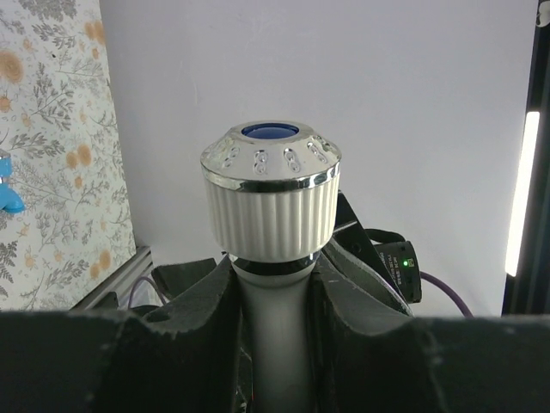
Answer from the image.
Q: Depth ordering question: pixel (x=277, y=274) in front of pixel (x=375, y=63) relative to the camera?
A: yes
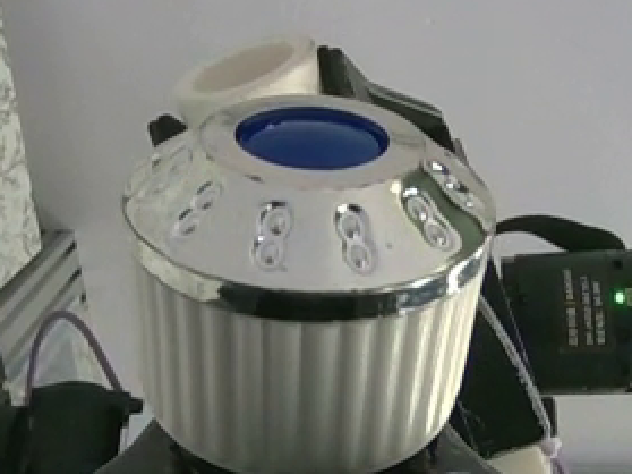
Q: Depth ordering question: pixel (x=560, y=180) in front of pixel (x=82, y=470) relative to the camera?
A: no
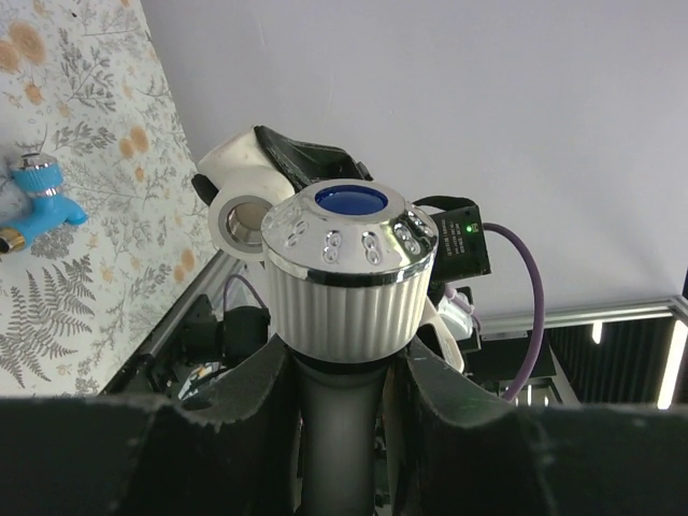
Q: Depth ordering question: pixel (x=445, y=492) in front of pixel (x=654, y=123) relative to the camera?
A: yes
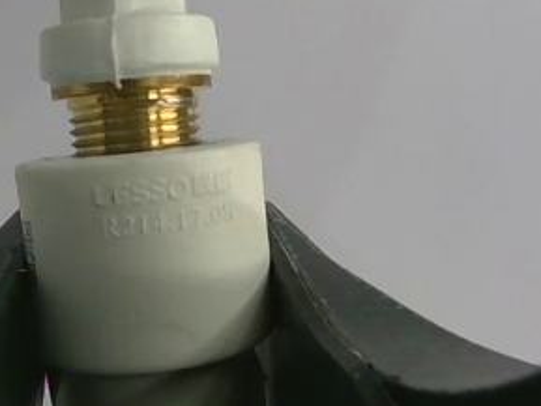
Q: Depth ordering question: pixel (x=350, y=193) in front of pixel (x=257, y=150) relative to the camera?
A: no
